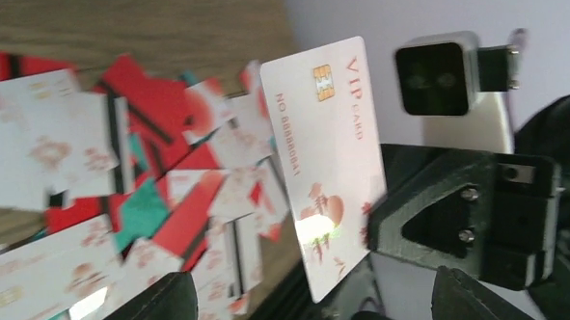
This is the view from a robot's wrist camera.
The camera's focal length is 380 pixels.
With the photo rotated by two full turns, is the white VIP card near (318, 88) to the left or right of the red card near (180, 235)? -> right
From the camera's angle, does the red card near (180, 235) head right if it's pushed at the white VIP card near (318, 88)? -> yes
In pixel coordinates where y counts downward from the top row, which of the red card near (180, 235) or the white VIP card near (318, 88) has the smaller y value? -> the white VIP card
